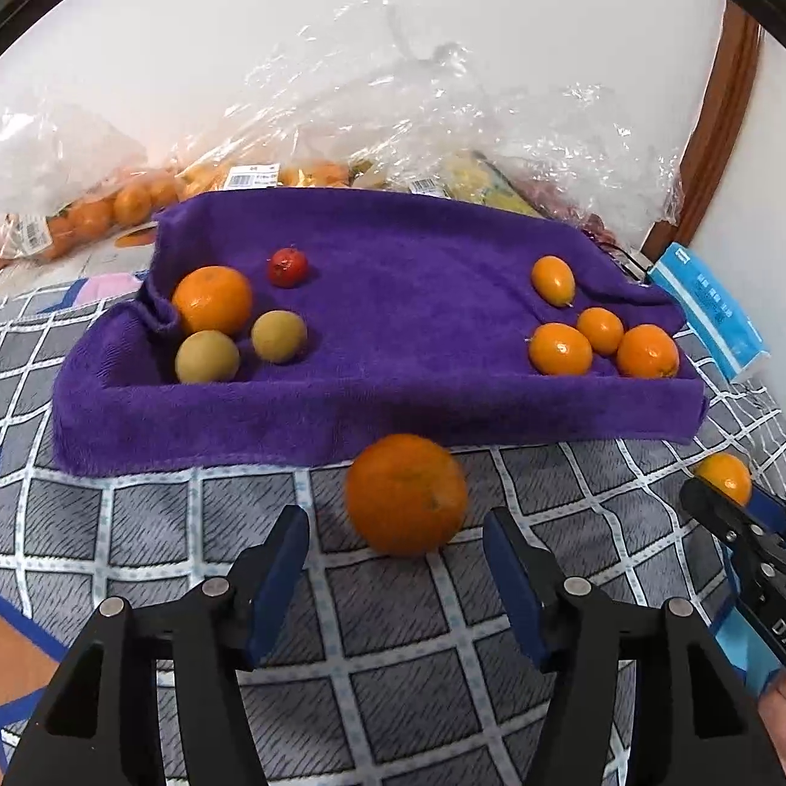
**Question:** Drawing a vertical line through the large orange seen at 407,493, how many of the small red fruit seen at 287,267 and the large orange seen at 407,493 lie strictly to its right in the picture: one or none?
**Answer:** none

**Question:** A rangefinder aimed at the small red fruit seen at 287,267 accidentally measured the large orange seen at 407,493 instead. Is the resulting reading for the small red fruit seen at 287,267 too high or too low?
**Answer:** too low

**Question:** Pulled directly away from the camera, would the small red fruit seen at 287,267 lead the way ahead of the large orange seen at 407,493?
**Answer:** yes

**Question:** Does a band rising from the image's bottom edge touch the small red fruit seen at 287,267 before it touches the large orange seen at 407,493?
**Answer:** no

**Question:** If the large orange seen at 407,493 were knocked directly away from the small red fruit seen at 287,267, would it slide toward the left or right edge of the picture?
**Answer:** right

